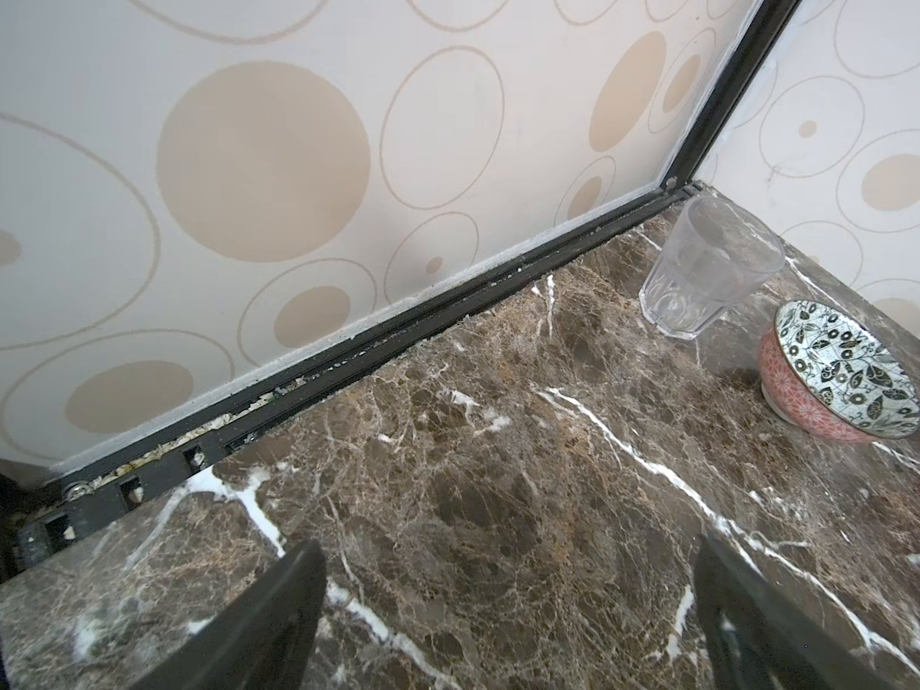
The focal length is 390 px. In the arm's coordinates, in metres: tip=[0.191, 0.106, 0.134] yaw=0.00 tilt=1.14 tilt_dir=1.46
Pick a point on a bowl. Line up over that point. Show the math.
Bowl: at (835, 384)
Where the gripper would land: (443, 616)
Error right in the picture: about 0.322 m
Error up in the picture: about 0.163 m
Picture right, in the arm's axes = (cos(yaw), sin(yaw)) = (cos(0.00), sin(0.00)) = (1.000, 0.000)
Picture up, in the arm's axes = (-sin(yaw), cos(yaw)) = (0.000, 1.000)
Move = error right * picture right + error up * picture up = 0.322 * (1.000, 0.000) + 0.163 * (0.000, 1.000) = (0.322, 0.163) m
New position = tip + move = (0.191, 0.106) + (0.322, 0.163) = (0.513, 0.269) m
Distance to move = sqrt(0.322^2 + 0.163^2) = 0.361 m
Lined up to begin with (within 0.02 m)? 0.361 >= 0.02, so no
